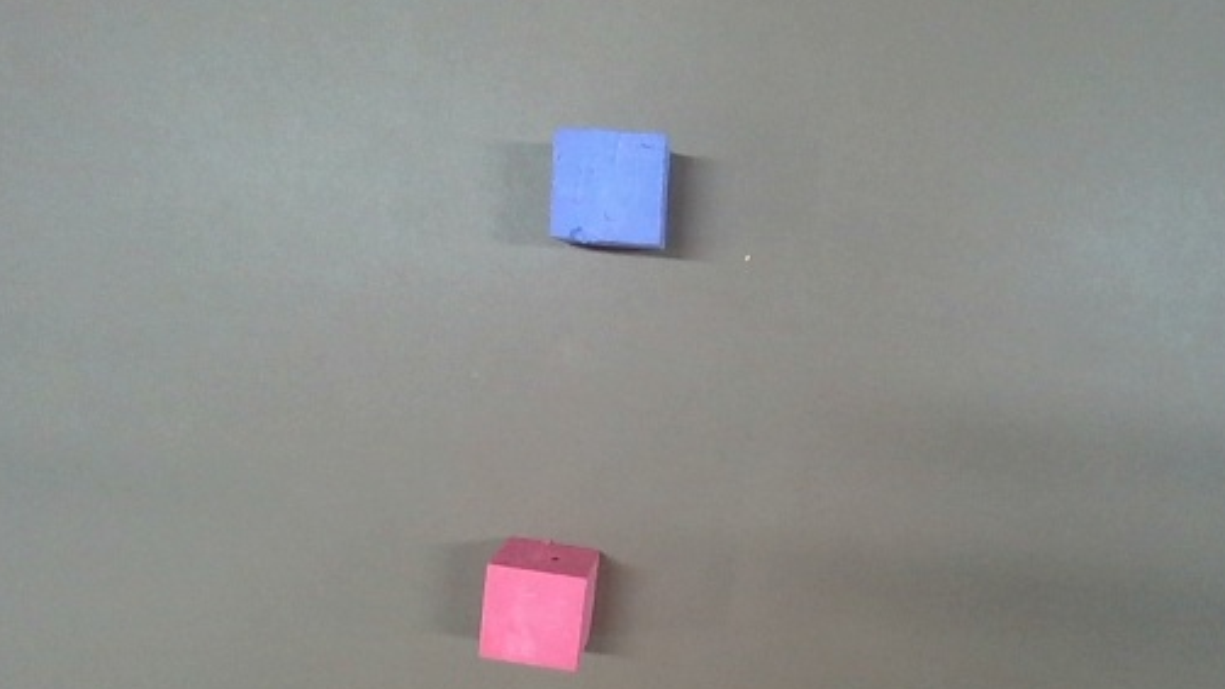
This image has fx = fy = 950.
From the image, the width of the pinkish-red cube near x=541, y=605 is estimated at 7 cm.
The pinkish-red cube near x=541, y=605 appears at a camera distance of 55 cm.
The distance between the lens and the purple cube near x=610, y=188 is 51 cm.
